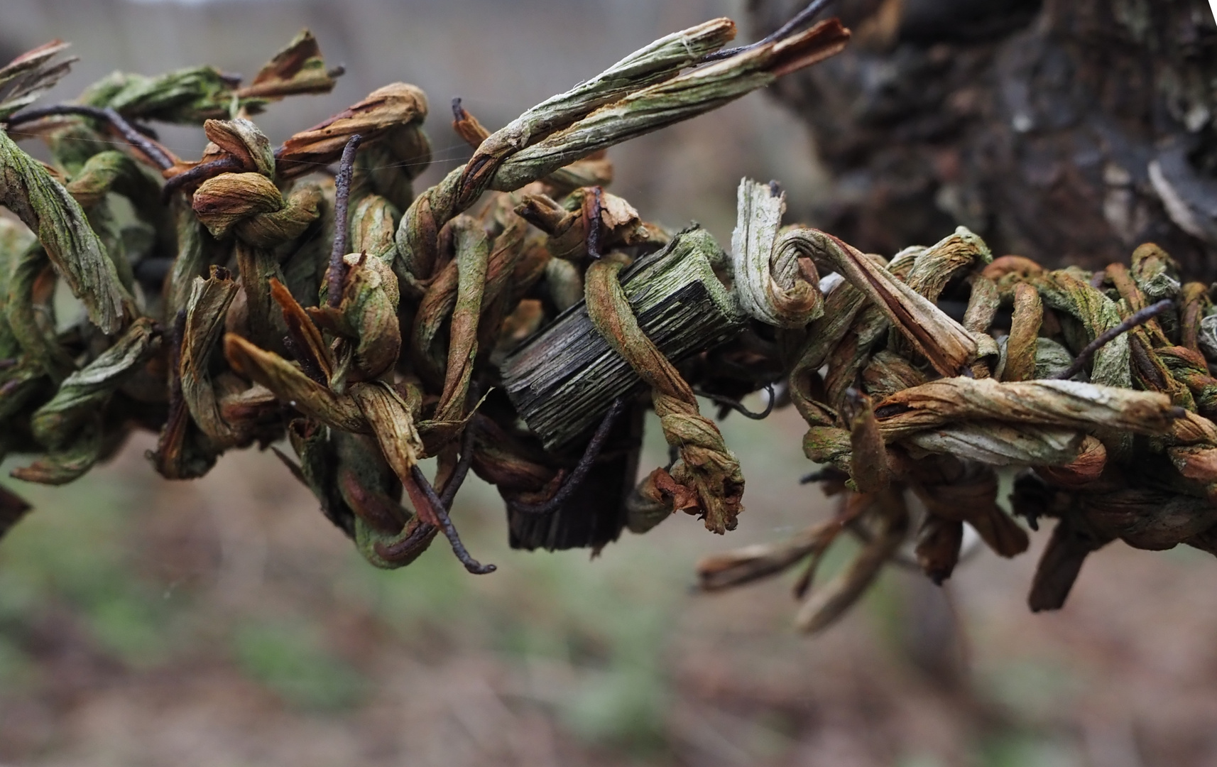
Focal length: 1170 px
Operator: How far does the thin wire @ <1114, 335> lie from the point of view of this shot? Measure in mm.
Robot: 178
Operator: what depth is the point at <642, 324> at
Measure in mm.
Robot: 183
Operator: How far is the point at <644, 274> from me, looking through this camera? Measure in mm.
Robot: 185
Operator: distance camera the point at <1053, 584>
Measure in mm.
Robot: 217
